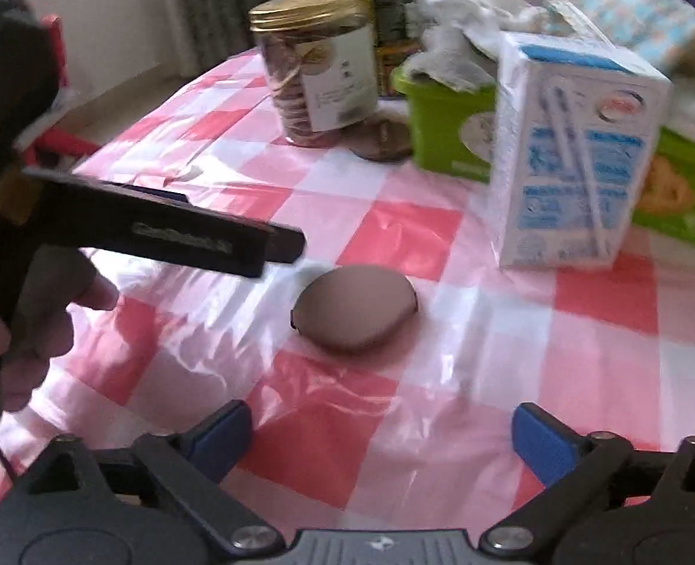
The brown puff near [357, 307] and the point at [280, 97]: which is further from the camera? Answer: the point at [280, 97]
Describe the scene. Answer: A flat, round brown object lies on a table with a checked plastic cover. Behind it are a jar, a carton and a container with crumpled material on top. Black gripper parts show at the bottom, and a hand is near a dark device on the left.
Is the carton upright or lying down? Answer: Upright
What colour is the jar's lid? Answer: Gold
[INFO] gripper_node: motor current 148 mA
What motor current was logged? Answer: 148 mA
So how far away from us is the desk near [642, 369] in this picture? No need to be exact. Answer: 0.15 metres
